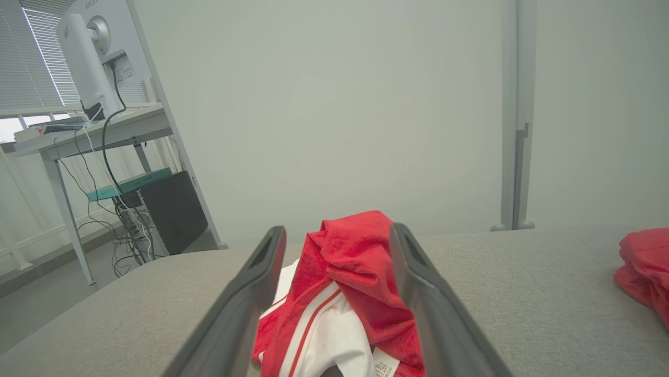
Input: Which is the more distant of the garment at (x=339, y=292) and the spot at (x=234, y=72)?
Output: The spot at (x=234, y=72), by depth.
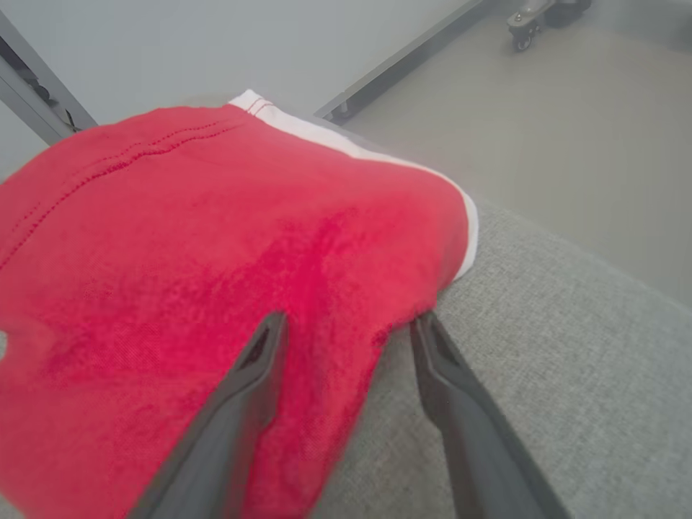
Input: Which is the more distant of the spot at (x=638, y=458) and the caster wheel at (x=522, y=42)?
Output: The caster wheel at (x=522, y=42), by depth.
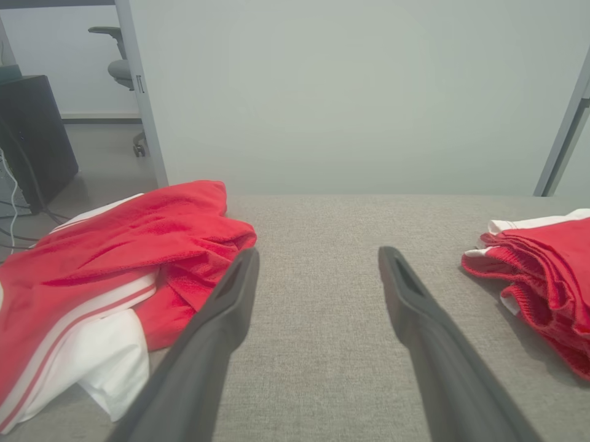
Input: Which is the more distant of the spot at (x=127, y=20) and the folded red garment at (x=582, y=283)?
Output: The spot at (x=127, y=20), by depth.
